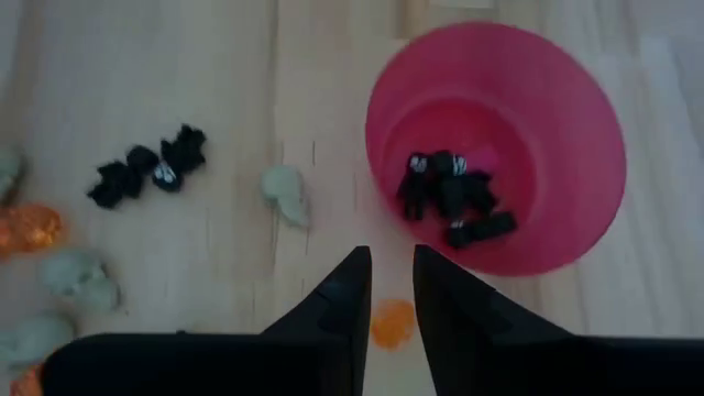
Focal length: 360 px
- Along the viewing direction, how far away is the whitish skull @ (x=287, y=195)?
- 0.171 metres
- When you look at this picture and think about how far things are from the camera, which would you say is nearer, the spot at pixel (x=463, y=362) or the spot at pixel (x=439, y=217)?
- the spot at pixel (x=463, y=362)
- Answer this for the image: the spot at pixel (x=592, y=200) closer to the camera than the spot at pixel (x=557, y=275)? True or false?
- true
